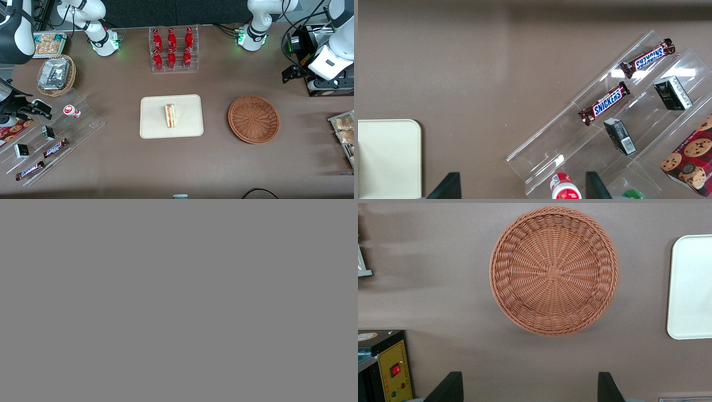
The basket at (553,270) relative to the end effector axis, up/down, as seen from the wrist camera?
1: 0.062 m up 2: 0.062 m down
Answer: 1
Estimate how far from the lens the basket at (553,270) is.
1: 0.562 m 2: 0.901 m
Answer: 1
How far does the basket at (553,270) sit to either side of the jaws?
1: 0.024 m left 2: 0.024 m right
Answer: 2
